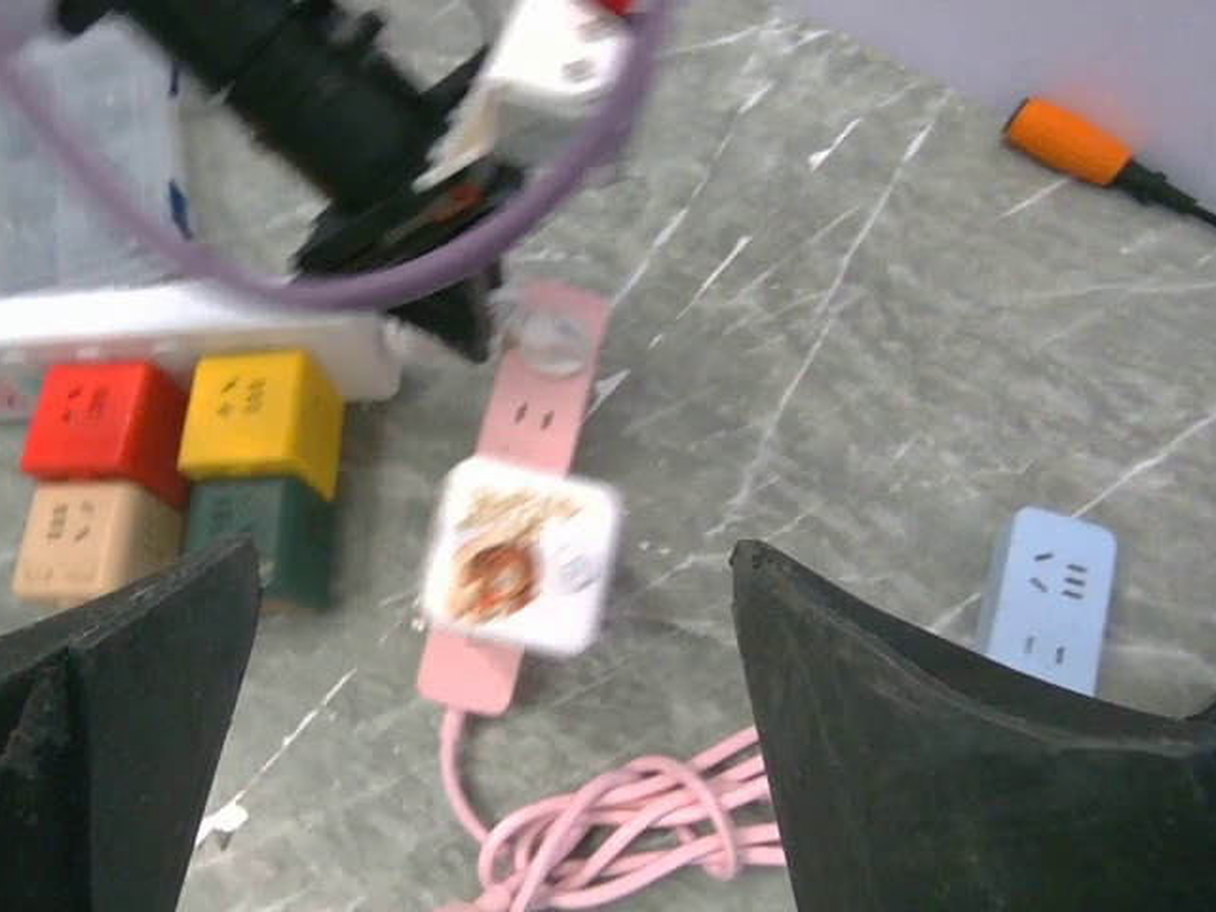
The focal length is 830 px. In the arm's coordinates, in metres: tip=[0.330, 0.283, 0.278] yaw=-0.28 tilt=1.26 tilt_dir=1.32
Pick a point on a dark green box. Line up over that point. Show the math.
Dark green box: at (270, 512)
Where the gripper would land: (579, 702)
Error right in the picture ≈ -0.138 m
Error up in the picture ≈ 0.081 m
Picture right, in the arm's axes = (cos(yaw), sin(yaw)) = (cos(-0.28), sin(-0.28)) = (0.961, -0.276)
Picture up, in the arm's axes = (-sin(yaw), cos(yaw)) = (0.276, 0.961)
Move = error right * picture right + error up * picture up = -0.138 * (0.961, -0.276) + 0.081 * (0.276, 0.961) = (-0.110, 0.116) m
Target = tip + move = (0.330, 0.283) + (-0.110, 0.116) = (0.220, 0.399) m
Distance to move = sqrt((-0.110)^2 + 0.116^2) = 0.160 m
Lined up already (within 0.02 m)? 0.160 >= 0.02, so no
